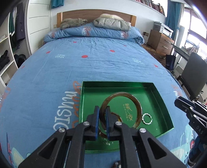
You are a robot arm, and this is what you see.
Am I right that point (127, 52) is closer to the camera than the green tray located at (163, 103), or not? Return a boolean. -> false
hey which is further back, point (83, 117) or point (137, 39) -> point (137, 39)
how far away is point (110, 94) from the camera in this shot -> around 10.9 inches
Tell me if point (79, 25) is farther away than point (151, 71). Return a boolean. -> true
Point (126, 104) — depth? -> around 10.0 inches
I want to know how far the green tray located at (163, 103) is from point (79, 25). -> around 50.0 inches
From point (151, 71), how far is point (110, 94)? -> around 14.8 inches
